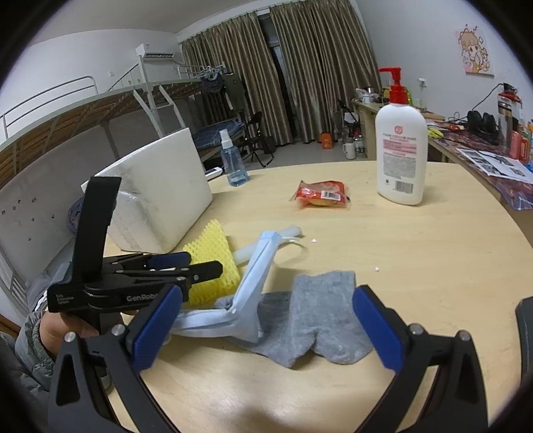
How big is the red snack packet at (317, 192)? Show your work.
True size ~ 8.0 cm
Edge pixels: (295, 192), (347, 194)
Size in pixels = sqrt((347 - 295)**2 + (194 - 192)**2) = 52 px
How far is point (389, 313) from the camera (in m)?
0.076
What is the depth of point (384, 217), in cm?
24.5
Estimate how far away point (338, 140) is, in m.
2.949
